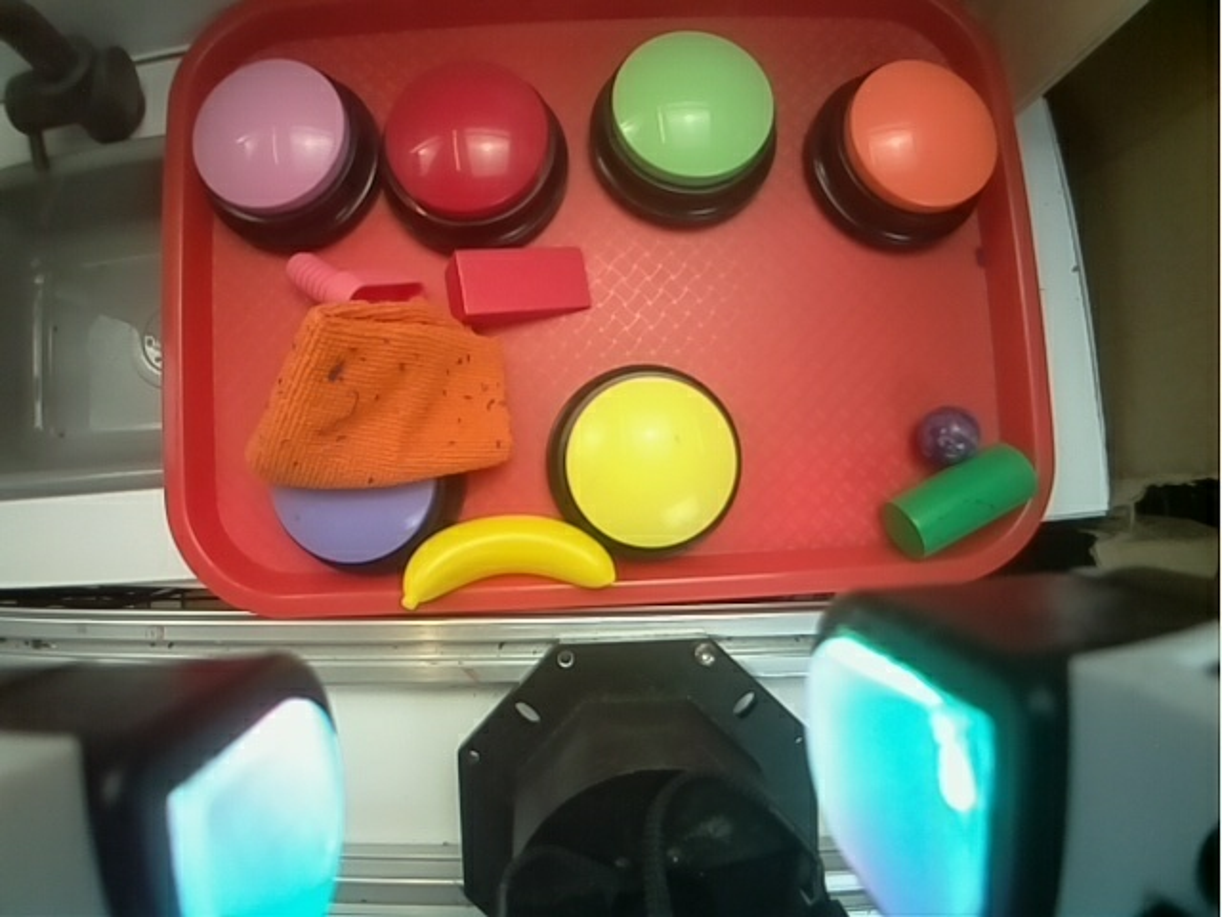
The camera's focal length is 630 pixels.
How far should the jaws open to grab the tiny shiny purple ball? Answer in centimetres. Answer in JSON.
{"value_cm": 2.7}

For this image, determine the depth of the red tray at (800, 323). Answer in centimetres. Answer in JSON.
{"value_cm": 30.6}

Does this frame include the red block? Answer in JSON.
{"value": true}

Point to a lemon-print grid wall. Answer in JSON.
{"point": null}

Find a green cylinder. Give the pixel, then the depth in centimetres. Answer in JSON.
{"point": [959, 503], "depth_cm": 27.0}

